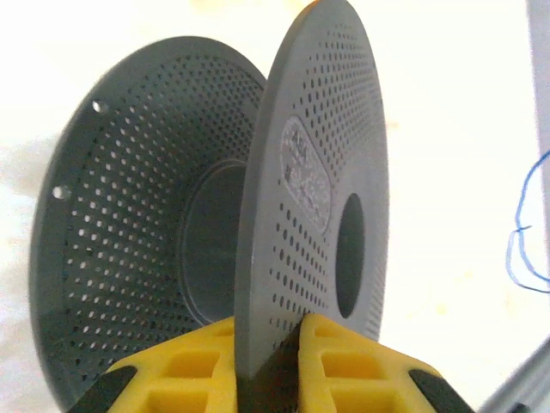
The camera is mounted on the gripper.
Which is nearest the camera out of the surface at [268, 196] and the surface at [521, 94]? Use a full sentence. Between the surface at [268, 196] and the surface at [521, 94], the one more in the foreground is the surface at [268, 196].
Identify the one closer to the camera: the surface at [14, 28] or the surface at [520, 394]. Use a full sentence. For the surface at [14, 28] versus the surface at [520, 394], closer to the camera is the surface at [14, 28].
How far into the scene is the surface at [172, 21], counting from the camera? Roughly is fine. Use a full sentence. From where the picture was taken, the surface at [172, 21] is about 0.21 m away.
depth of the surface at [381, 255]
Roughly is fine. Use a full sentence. The depth at the surface at [381, 255] is 0.19 m.
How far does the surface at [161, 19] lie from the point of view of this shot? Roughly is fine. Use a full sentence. The z-distance from the camera to the surface at [161, 19] is 0.21 m.
